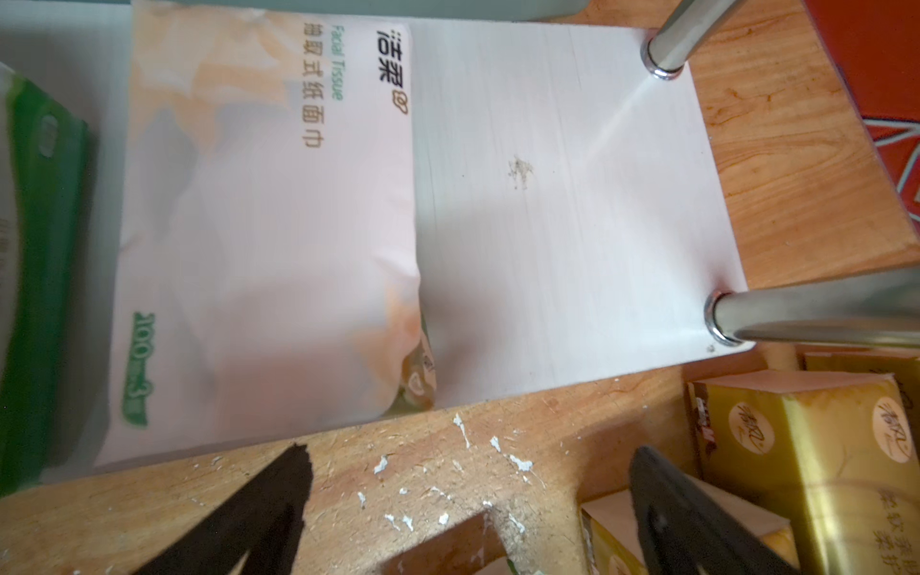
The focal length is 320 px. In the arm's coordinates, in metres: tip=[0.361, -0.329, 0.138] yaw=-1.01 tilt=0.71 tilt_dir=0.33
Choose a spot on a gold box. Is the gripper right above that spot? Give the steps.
Gold box: pixel (803, 438)
Going straight down, the gripper lands at: (441, 424)
Error right in the picture ≈ 0.196 m
Error up in the picture ≈ -0.012 m
Picture right, in the arm's axes = (cos(yaw), sin(yaw)) = (cos(-1.01), sin(-1.01)) = (0.532, -0.847)
Picture up, in the arm's axes = (-sin(yaw), cos(yaw)) = (0.847, 0.532)
Move = error right · picture right + error up · picture up = 0.196 · (0.532, -0.847) + (-0.012) · (0.847, 0.532) = (0.094, -0.172) m
Goal = tip + move = (0.361, -0.329) + (0.094, -0.172) = (0.455, -0.501) m
Distance to move = √(0.094² + (-0.172)²) = 0.196 m
Lined up (within 0.02 m)? 0.196 ≥ 0.02, so no
